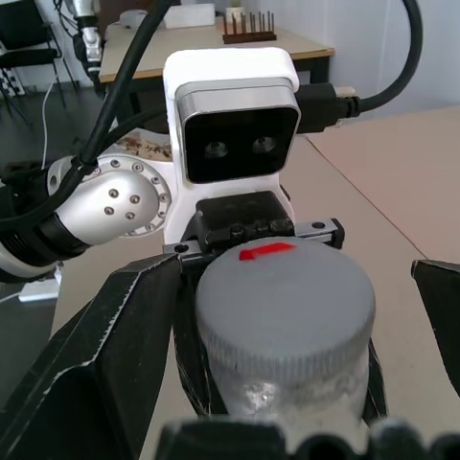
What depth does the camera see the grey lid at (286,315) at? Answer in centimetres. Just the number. 8.6
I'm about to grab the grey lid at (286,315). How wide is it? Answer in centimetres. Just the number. 4.2
